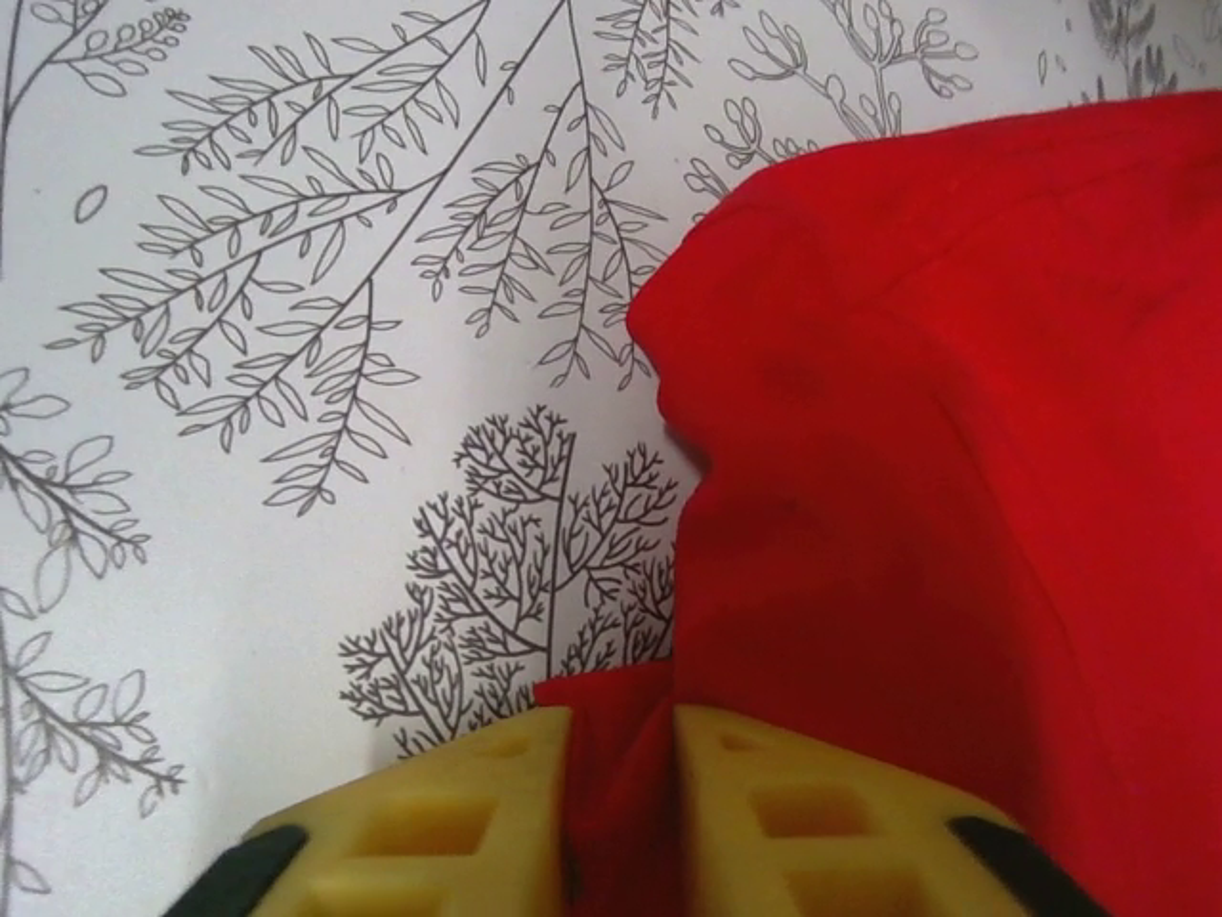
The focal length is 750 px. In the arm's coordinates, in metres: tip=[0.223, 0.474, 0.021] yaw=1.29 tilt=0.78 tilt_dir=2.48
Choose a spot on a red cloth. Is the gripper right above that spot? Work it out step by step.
Red cloth: pixel (621, 784)
Going straight down, the gripper lands at: (623, 741)
Offset right in the picture ≈ 0.000 m
Offset up in the picture ≈ -0.005 m
Picture right, in the arm's axes = (cos(yaw), sin(yaw)) = (cos(1.29), sin(1.29)) = (0.277, 0.961)
Picture up, in the arm's axes = (-sin(yaw), cos(yaw)) = (-0.961, 0.277)
Move = offset right × picture right + offset up × picture up = 0.000 × (0.277, 0.961) + (-0.005) × (-0.961, 0.277) = (0.005, -0.001) m
Goal = tip + move = (0.223, 0.474) + (0.005, -0.001) = (0.228, 0.473) m
Length of the move = √(0.005² + (-0.001)²) = 0.005 m
Lined up (within 0.02 m)? 0.005 < 0.02, so yes
